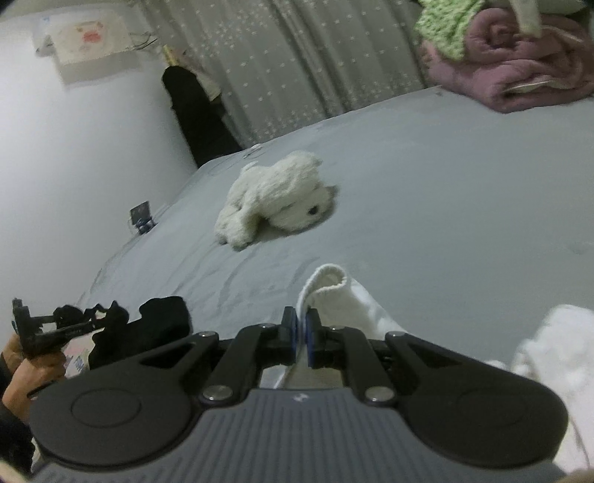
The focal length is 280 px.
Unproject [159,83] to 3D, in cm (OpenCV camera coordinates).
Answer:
(-124.7, -145.6, 192.1)

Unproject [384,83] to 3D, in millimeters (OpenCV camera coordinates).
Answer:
(648, -1240, 1756)

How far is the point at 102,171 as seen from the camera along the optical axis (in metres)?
1.422

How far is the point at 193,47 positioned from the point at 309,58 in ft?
3.469

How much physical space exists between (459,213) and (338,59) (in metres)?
1.950

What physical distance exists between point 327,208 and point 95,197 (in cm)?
160.7

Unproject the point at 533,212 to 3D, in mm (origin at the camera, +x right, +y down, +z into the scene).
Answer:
(287, -42, 246)

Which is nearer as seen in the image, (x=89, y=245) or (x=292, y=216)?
(x=292, y=216)

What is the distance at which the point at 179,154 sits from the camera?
206.6 centimetres

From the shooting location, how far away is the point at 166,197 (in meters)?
1.867

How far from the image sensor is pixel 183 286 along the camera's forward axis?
0.479 meters

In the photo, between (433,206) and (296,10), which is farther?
(296,10)

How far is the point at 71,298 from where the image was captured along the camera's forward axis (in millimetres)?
1122

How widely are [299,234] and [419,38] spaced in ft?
6.654

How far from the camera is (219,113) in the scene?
2.191 metres

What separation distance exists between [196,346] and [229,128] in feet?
8.295

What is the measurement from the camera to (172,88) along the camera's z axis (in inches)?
75.13

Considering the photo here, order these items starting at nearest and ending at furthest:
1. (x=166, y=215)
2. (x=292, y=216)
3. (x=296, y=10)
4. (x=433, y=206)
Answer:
(x=433, y=206) < (x=292, y=216) < (x=166, y=215) < (x=296, y=10)

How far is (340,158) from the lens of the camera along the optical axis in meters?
0.671

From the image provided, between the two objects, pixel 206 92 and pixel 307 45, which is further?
pixel 206 92

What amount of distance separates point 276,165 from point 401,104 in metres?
0.789

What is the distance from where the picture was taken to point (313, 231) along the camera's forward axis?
438 mm

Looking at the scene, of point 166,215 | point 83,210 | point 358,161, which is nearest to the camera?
point 358,161
